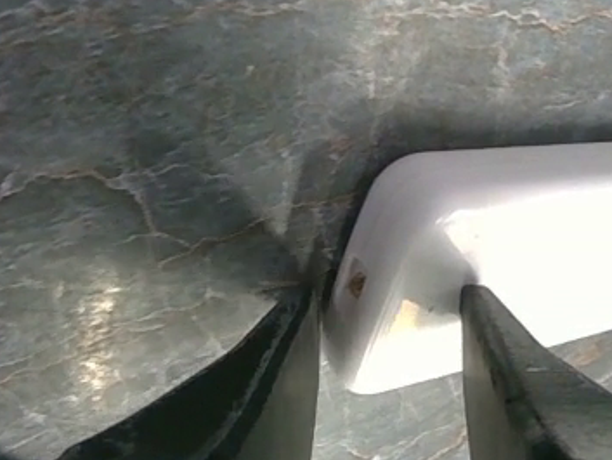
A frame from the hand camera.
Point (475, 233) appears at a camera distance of 13 centimetres.
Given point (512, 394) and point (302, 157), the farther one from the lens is point (302, 157).
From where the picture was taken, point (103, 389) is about 15 centimetres away.
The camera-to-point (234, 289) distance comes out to 14 centimetres.
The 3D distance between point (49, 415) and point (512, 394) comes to 9 centimetres.
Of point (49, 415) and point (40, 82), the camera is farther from point (49, 415).
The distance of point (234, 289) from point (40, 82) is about 6 centimetres.
